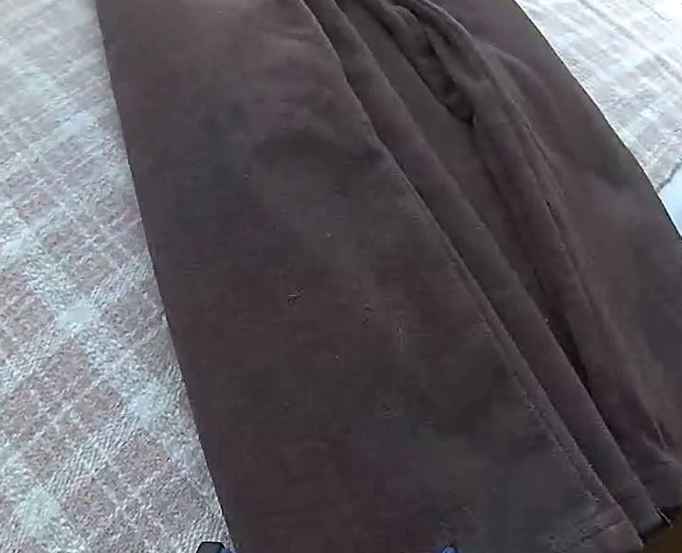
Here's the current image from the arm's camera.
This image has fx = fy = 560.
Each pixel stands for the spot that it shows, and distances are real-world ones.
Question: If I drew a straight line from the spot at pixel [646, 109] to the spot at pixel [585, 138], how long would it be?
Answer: 125 millimetres

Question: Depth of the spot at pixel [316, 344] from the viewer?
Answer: 178 millimetres

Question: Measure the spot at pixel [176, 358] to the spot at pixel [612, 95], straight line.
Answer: 316 millimetres

